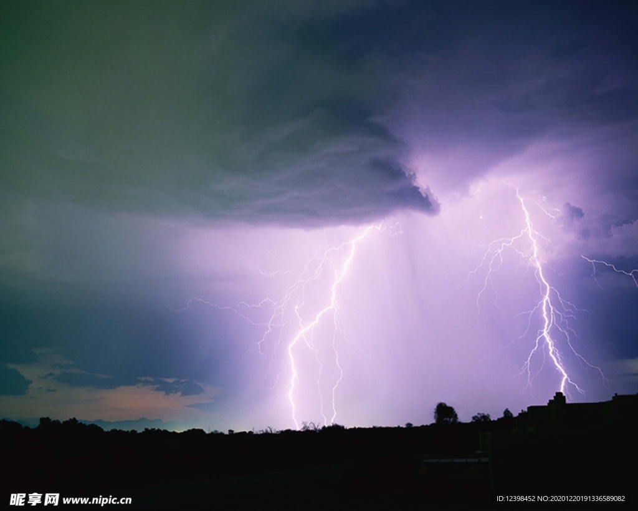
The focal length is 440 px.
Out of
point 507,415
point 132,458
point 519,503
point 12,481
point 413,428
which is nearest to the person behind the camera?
point 519,503

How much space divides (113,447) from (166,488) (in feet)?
67.0

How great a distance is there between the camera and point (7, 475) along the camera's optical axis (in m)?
18.4

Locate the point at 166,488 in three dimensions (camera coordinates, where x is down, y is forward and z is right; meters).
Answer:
(7.70, 14.55, -5.05)

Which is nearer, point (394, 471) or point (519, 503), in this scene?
point (519, 503)

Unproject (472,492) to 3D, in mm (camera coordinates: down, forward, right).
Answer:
(6357, 11781, 4123)

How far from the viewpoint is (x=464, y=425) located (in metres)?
40.5

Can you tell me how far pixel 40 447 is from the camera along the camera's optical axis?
29391 mm

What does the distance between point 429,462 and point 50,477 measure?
15.9 m

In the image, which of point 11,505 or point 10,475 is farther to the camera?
point 10,475

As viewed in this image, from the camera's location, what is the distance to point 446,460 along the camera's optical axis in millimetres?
15305

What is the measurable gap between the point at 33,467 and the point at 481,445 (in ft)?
68.7

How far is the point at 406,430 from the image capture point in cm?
4228

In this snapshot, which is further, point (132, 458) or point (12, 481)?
point (132, 458)

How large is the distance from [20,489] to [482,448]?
17.9 meters

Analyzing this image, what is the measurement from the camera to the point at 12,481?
17047mm

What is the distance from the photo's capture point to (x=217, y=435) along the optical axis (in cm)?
4344

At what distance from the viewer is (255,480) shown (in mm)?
16375

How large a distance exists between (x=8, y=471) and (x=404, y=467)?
57.4ft

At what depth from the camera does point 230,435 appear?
139 feet

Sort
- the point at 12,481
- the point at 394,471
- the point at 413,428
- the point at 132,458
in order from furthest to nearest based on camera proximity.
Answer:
the point at 413,428 > the point at 132,458 > the point at 12,481 > the point at 394,471

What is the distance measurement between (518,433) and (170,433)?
39.4m

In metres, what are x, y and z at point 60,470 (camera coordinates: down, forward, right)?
(10.18, 20.78, -12.26)
